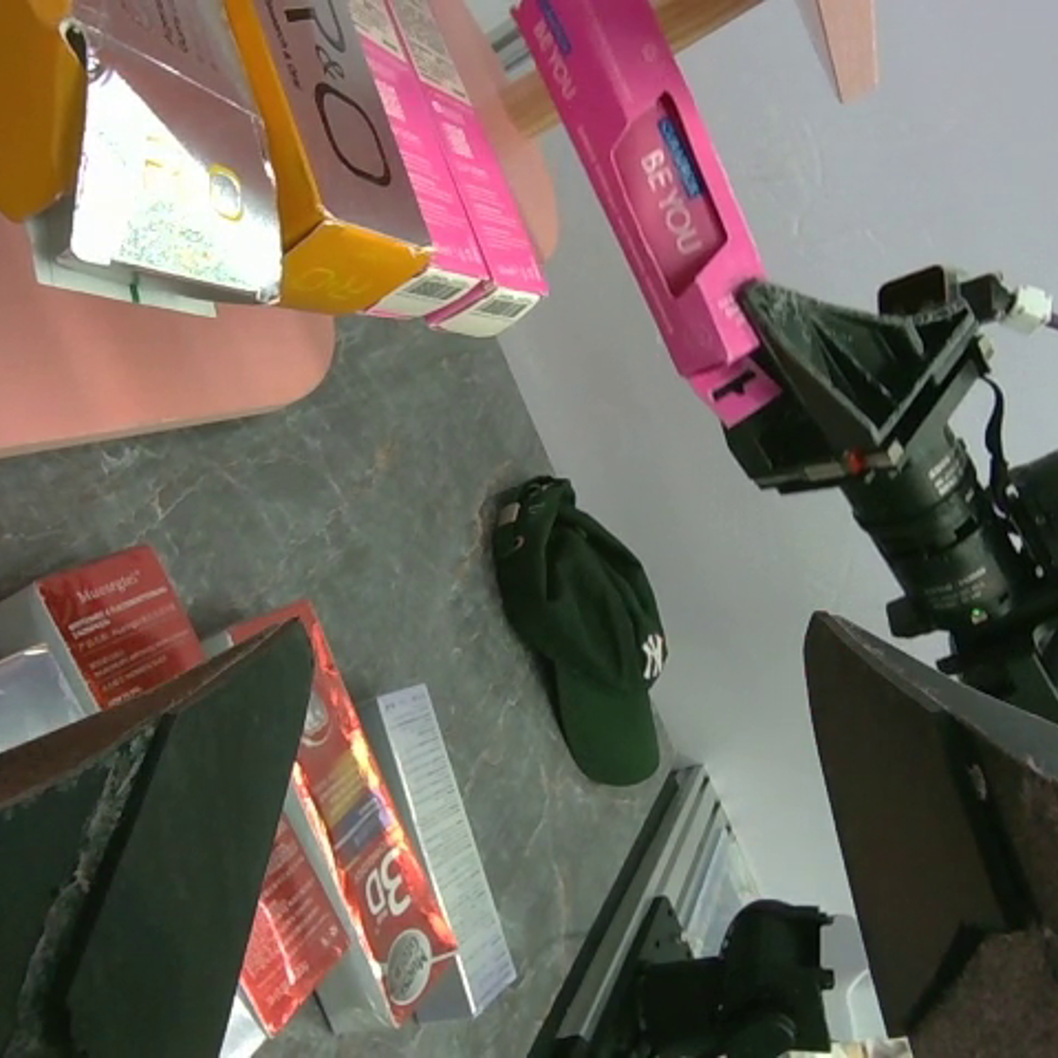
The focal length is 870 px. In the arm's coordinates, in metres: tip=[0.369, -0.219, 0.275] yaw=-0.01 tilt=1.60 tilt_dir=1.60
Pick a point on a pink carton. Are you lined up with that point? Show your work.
Pink carton: pixel (605, 60)
Where the gripper would land if lowered straight down: left of the picture
Offset right in the picture ≈ 0.001 m
Offset up in the picture ≈ 0.246 m
Picture right, in the arm's axes = (cos(yaw), sin(yaw)) = (cos(-0.01), sin(-0.01)) = (1.000, -0.010)
Picture up, in the arm's axes = (-sin(yaw), cos(yaw)) = (0.010, 1.000)
Move = offset right × picture right + offset up × picture up = 0.001 × (1.000, -0.010) + 0.246 × (0.010, 1.000) = (0.003, 0.246) m
Goal = tip + move = (0.369, -0.219) + (0.003, 0.246) = (0.372, 0.027) m
Distance to move = √(0.003² + 0.246²) = 0.246 m
Lined up (within 0.02 m)? 0.246 ≥ 0.02, so no
